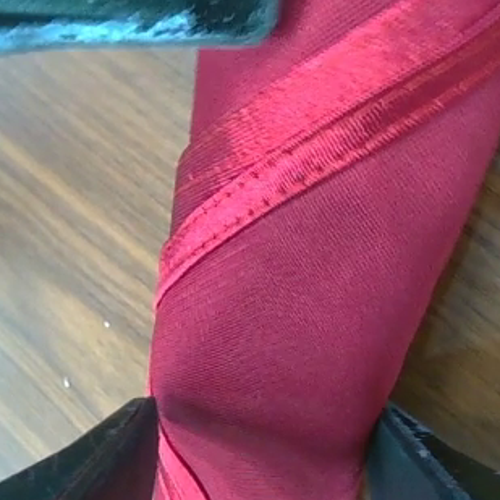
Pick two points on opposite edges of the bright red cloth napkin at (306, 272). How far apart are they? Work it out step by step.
Real span ≈ 5.0 cm
Opposite edges: (174, 220), (421, 317)
Span in the image = √((421 − 174)² + (317 − 220)²) = 265 px
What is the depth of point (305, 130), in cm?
10.0
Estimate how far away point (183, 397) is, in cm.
13.5
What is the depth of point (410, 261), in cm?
10.9
